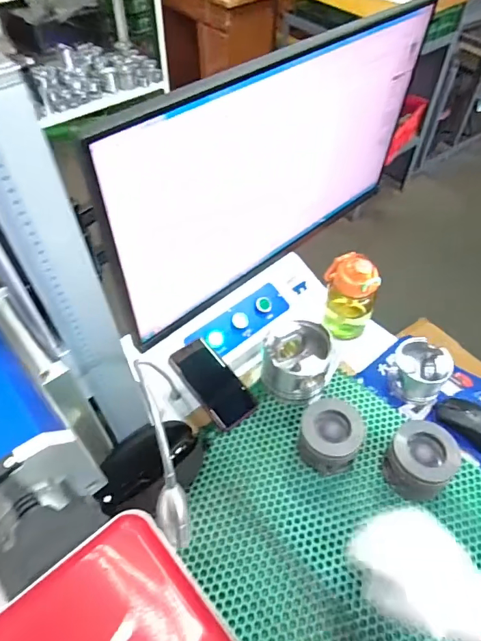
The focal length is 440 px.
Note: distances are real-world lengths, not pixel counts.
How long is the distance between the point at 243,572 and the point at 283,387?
0.889 ft

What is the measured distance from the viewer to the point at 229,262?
784mm

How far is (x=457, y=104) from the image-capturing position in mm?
2300

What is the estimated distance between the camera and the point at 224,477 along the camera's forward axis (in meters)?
0.660

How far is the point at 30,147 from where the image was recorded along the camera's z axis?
12.47 inches

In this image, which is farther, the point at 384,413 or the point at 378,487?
the point at 384,413

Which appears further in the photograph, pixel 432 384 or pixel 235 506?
pixel 432 384

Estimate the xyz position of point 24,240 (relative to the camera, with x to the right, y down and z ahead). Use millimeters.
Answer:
(-174, -65, 352)

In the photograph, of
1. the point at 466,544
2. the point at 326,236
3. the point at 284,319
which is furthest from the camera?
the point at 326,236

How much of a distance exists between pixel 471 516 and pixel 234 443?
1.182 feet

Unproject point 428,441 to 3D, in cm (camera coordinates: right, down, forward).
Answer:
(27.0, 17.4, 63.0)

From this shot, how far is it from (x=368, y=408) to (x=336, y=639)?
331 mm

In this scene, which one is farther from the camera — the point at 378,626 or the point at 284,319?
the point at 284,319

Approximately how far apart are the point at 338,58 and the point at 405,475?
0.569 meters

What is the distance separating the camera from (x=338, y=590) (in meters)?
0.563

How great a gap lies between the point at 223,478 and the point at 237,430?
8.3 cm

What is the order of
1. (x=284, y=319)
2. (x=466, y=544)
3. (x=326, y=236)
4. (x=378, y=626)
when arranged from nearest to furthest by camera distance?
(x=378, y=626) → (x=466, y=544) → (x=284, y=319) → (x=326, y=236)

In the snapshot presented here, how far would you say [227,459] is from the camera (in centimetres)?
68.0

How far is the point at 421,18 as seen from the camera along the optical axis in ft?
1.734

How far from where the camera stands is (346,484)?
652 mm

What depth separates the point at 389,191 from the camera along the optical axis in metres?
2.500

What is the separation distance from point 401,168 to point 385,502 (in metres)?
2.172

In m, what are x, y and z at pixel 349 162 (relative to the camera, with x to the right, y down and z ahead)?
(0.163, -0.237, 0.655)
